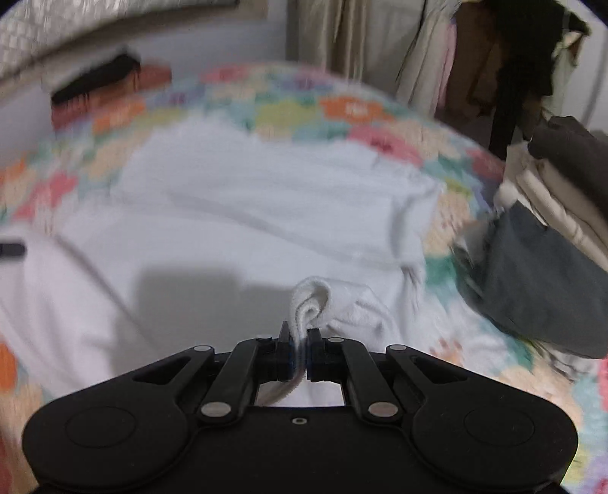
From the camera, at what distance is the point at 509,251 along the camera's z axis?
0.241 metres

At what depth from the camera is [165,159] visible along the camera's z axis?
1.206ft

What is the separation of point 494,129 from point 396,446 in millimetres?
947

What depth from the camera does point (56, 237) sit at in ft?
0.949

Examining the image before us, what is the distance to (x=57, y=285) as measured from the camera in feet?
0.808

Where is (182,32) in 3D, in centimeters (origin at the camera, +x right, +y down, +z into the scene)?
(-46.5, -94.4, 79.8)

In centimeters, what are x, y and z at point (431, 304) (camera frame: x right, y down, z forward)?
(13.9, 4.5, 26.1)

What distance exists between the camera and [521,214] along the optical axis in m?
0.274

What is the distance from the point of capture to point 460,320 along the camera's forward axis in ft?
0.815

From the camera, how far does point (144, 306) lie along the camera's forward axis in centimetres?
24.3

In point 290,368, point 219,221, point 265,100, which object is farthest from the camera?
point 265,100

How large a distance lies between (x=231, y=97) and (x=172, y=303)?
546 millimetres

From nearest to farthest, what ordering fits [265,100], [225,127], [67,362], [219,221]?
[67,362] → [219,221] → [225,127] → [265,100]

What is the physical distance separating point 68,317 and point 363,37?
147.6 cm

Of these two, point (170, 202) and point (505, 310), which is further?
point (170, 202)

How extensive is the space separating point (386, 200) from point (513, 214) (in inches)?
6.96

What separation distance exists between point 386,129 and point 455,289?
1.227 ft

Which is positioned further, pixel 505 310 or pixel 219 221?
pixel 219 221

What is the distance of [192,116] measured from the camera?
1.682ft

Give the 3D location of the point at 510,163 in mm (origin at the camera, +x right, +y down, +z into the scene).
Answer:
(392, -178, 375)

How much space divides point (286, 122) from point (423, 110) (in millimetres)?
549

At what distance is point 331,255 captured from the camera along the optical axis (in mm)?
294

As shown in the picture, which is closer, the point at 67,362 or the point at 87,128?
the point at 67,362
